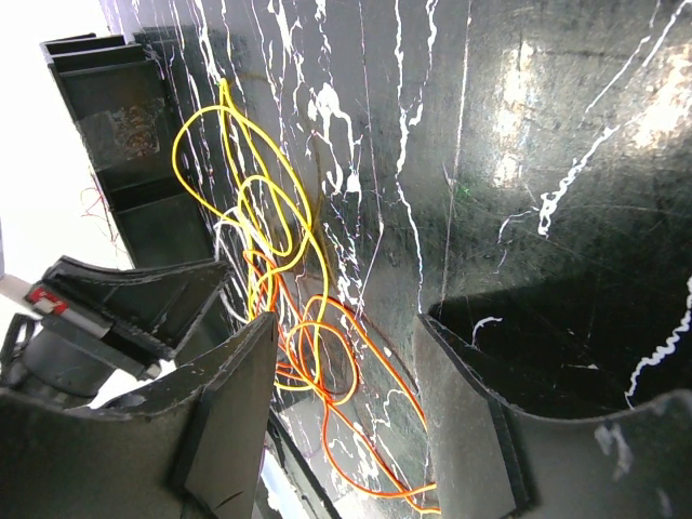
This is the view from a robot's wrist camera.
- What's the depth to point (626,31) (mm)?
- roughly 67 mm
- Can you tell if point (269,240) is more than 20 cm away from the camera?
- yes
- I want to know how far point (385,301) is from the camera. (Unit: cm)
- roughly 17 cm
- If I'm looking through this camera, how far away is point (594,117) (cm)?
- roughly 8 cm
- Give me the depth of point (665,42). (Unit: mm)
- roughly 64 mm
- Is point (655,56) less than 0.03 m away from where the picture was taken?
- no
